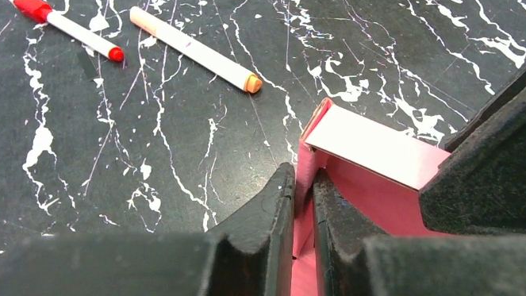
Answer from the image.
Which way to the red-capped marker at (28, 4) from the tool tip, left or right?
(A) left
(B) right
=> (A)
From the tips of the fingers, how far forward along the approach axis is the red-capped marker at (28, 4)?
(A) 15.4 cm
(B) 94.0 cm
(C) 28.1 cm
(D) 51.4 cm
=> (A)
